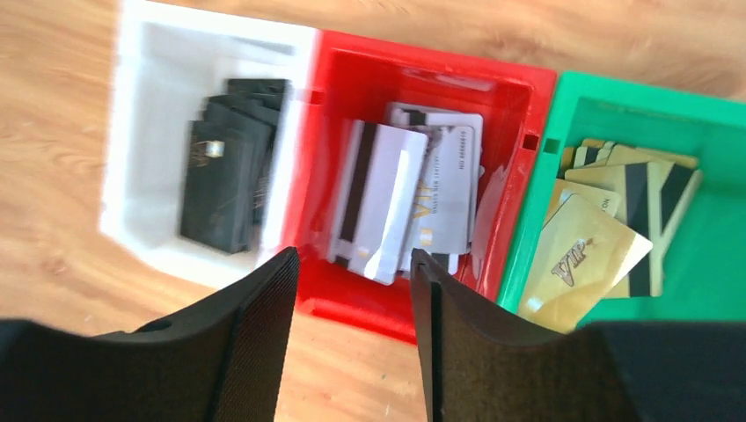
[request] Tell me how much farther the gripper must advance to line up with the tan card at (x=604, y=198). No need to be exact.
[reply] 7 centimeters.
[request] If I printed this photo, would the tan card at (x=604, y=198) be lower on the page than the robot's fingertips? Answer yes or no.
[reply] No.
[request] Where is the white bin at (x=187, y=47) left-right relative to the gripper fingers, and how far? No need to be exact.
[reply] 11 centimeters left.
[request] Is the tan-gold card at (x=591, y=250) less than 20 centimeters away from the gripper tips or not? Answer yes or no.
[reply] Yes.
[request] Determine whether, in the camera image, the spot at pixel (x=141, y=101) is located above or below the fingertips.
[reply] Above.
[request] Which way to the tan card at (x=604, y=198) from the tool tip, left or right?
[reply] Right.
